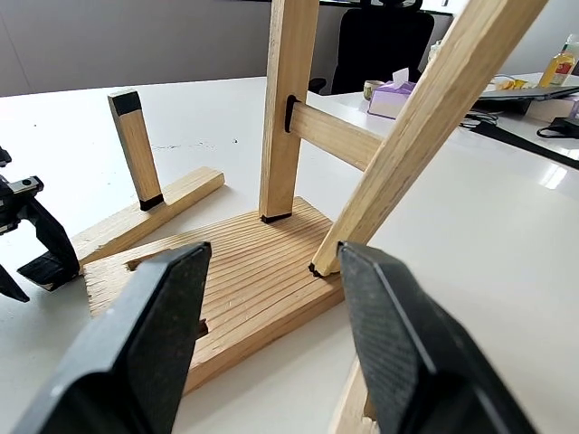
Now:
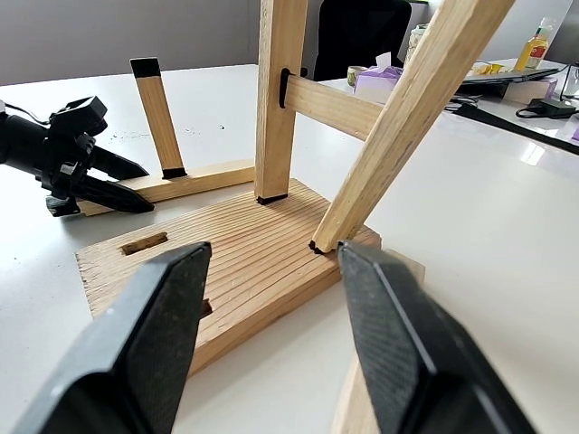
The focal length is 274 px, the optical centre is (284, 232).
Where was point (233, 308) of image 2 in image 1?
[228, 331]
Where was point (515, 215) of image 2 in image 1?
[528, 242]
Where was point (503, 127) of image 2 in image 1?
[523, 146]
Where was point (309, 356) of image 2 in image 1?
[301, 382]
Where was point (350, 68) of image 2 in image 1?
[367, 82]
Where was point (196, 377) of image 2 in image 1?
[190, 397]
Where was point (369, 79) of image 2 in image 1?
[385, 94]
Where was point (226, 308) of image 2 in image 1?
[221, 330]
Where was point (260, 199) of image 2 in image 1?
[263, 217]
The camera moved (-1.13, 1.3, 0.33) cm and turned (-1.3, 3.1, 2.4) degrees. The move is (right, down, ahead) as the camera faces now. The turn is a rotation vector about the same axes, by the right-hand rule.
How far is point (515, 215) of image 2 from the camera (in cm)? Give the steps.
Same point in image 1: (528, 242)
Lens distortion: small
Corrected for the turn = (528, 242) rotated by (1.3, -3.1, -2.4) degrees = (503, 226)
Disparity in x = 503 - 515 = -12 px
Pixels from centre = 503 - 284 = 219 px
Depth = (focal length * move right - pixels from centre * move ahead) / disparity = (274 * (-1.13) - 219 * 0.33) / (-12) = (-309.62 - 72.27) / (-12) = -381.89 / (-12) = 31.8 cm
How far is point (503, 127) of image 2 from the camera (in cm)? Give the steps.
Same point in image 1: (523, 146)
Lens distortion: small
Corrected for the turn = (523, 146) rotated by (1.3, -3.1, -2.4) degrees = (496, 134)
Disparity in x = 496 - 503 = -7 px, too small to triangulate
Depth by eye: about 54.2 cm
